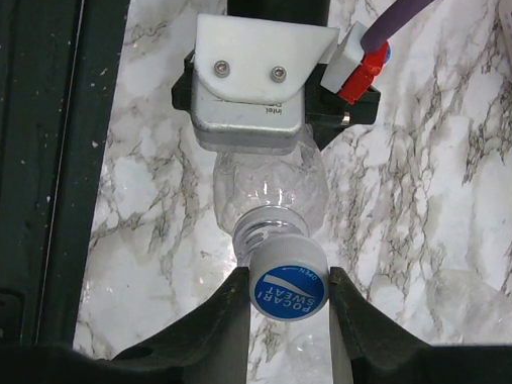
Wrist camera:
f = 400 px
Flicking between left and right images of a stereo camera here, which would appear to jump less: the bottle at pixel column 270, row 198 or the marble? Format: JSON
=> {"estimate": "the marble"}
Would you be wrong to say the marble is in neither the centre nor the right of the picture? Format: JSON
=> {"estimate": "yes"}
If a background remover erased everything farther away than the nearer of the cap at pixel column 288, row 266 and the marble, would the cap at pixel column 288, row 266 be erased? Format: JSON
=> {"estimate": "no"}
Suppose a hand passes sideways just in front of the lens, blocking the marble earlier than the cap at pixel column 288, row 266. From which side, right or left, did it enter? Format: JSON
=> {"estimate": "right"}
